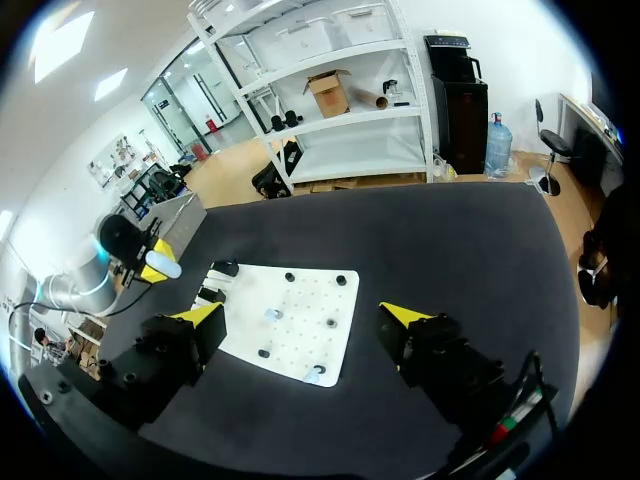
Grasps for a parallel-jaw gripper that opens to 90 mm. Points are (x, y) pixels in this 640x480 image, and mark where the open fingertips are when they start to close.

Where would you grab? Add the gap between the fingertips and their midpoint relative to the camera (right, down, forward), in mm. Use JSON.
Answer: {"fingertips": [[319, 358], [319, 381]], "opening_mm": 29, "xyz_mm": [14, 162, 212]}

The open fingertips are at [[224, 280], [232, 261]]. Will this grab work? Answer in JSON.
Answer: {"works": true}

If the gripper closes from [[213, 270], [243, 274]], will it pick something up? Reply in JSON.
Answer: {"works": true}

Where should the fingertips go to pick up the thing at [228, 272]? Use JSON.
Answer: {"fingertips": [[230, 283], [240, 259]]}

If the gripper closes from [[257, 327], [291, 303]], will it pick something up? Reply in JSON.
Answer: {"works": true}

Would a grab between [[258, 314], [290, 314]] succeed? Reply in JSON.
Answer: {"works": true}

